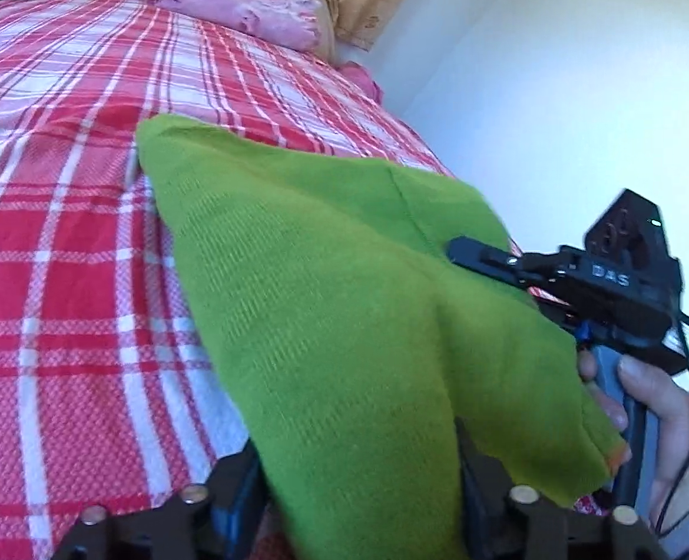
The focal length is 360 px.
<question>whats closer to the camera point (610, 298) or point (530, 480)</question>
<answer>point (530, 480)</answer>
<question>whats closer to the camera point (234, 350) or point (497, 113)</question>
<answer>point (234, 350)</answer>
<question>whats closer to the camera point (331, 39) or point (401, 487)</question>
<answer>point (401, 487)</answer>
